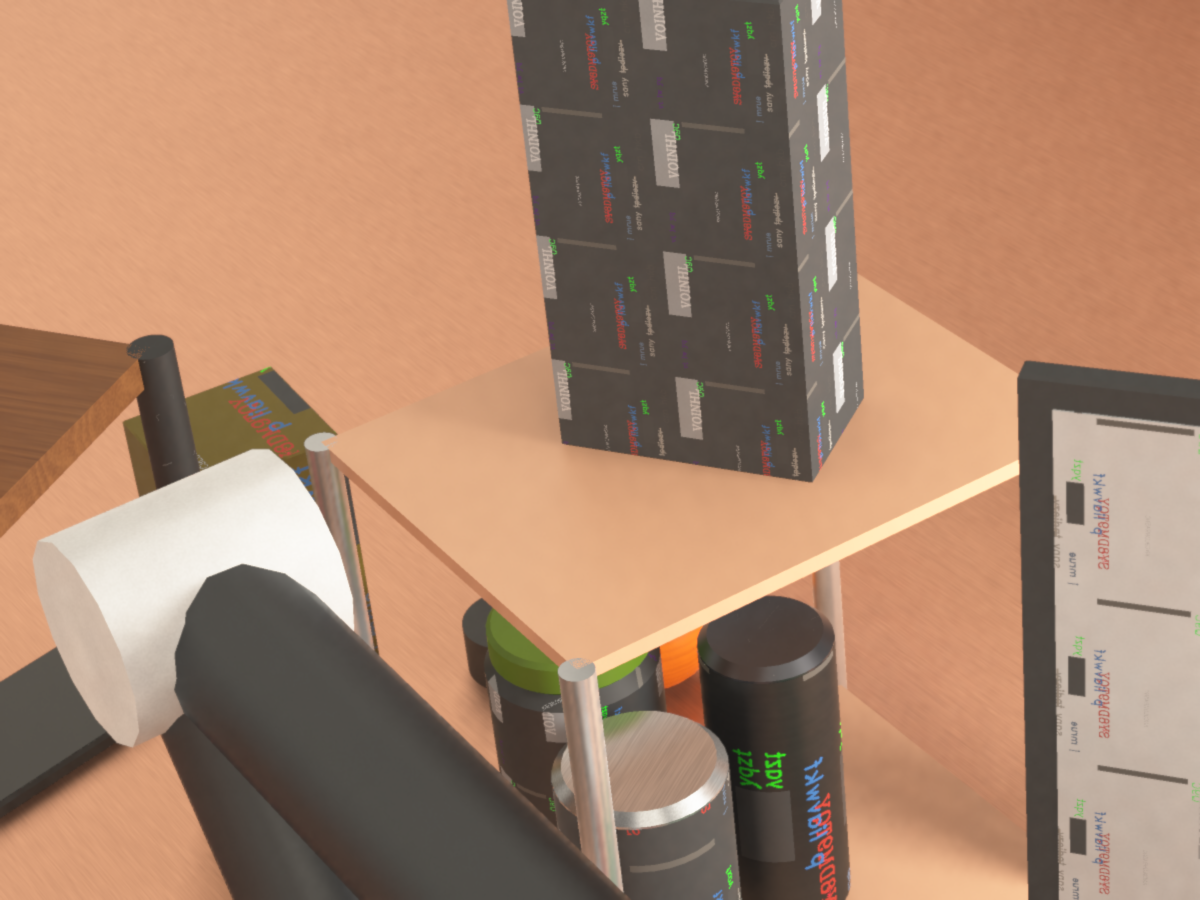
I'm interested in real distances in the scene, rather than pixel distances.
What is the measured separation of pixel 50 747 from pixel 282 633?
1.786ft

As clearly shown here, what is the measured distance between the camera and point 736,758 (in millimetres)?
1135

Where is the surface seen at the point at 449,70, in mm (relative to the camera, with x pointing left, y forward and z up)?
(96, 1877, 242)

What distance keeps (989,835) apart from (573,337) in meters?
0.311

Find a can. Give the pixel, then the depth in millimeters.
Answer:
[780, 746], 1126 millimeters

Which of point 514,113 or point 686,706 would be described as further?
point 514,113

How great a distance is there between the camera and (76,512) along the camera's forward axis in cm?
149.6

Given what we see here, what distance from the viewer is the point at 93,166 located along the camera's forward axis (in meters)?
1.814

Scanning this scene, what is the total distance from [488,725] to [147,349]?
36.8cm

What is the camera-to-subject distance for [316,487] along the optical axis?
1105 mm

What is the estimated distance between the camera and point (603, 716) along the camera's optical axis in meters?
1.121

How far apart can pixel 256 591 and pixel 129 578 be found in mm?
35

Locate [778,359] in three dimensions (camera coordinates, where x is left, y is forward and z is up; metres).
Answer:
(-0.062, 1.021, 0.031)

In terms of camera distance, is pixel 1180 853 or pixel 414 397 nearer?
pixel 1180 853

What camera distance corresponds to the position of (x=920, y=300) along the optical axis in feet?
5.211

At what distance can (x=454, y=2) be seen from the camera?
77.25 inches

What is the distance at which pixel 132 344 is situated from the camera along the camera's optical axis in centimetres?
100.9

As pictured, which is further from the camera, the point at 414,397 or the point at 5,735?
the point at 414,397
